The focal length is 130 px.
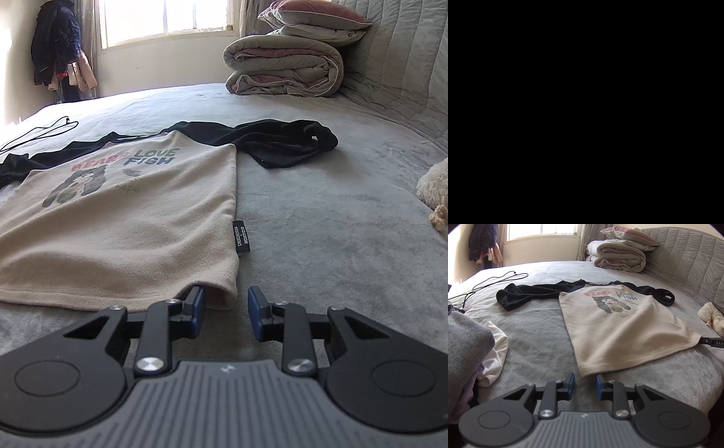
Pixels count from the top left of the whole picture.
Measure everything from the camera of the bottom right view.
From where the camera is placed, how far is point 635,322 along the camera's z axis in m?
0.26

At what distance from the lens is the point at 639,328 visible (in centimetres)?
25.0

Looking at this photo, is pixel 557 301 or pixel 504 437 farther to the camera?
pixel 557 301

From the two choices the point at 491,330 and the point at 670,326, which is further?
the point at 670,326

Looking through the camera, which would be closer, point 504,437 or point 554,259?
point 504,437

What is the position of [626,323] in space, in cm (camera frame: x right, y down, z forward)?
(8.9, -4.6, 25.9)

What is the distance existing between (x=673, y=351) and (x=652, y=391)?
0.19 metres

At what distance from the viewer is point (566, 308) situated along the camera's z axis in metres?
0.30

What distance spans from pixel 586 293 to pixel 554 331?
227 mm

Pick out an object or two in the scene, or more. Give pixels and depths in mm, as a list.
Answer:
- blanket (534,336): 220 mm

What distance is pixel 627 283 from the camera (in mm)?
503

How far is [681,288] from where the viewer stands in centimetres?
67.9

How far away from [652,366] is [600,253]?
1.08 meters

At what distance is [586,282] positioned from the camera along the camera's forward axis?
0.48 metres

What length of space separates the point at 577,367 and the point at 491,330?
0.609ft

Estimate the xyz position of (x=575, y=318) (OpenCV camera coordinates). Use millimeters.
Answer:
(-19, -56, 270)

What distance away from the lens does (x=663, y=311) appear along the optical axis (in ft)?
1.19

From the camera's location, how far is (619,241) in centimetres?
91.1
